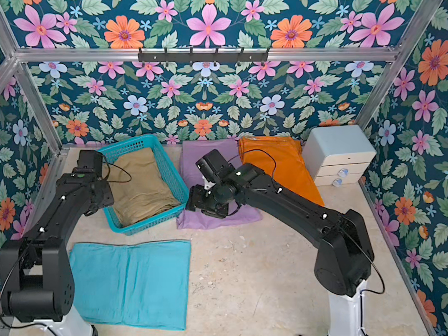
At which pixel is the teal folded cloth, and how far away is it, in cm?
(145, 284), 86.2 cm
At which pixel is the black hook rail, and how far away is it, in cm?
(191, 57), 94.0 cm
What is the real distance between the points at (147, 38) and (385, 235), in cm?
100.8
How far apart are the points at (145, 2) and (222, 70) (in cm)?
31.6
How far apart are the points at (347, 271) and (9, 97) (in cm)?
103.3
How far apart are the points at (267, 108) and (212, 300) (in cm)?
70.0
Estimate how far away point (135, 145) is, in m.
1.122
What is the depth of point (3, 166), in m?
0.946
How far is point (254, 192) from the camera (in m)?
0.617
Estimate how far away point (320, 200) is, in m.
1.046
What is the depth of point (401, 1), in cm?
85.0
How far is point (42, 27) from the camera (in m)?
0.900
